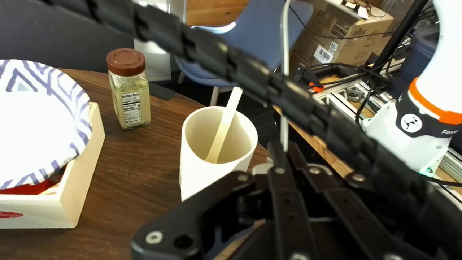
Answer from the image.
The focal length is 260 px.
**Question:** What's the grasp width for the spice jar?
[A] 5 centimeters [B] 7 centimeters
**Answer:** A

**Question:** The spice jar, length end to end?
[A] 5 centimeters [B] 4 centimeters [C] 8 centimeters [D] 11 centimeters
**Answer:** D

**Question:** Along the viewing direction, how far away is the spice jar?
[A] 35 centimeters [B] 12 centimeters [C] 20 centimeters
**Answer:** A

